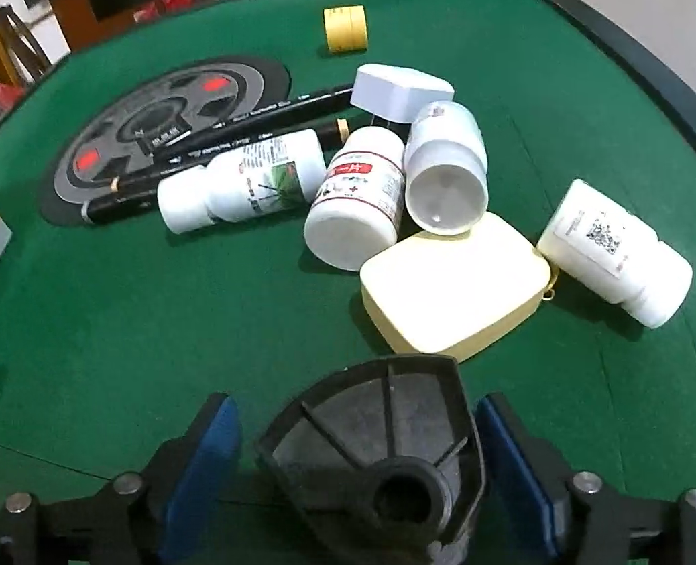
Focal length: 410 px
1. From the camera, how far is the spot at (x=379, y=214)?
144 mm
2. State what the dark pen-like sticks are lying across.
They lie partly across the round grey and black disc.
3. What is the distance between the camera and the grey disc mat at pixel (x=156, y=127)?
279 mm
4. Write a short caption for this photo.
Gripper above a cluttered green table
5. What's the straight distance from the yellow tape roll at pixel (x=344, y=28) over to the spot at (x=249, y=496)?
319 mm
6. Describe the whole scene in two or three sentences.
A green table surface holds several white plastic bottles, a cream rounded case, dark pen-like sticks and a white plug-like object, with a grey and black disc and a yellow roll farther back. In the foreground, a black ribbed plastic part sits between two gripper fingers with blue pads.
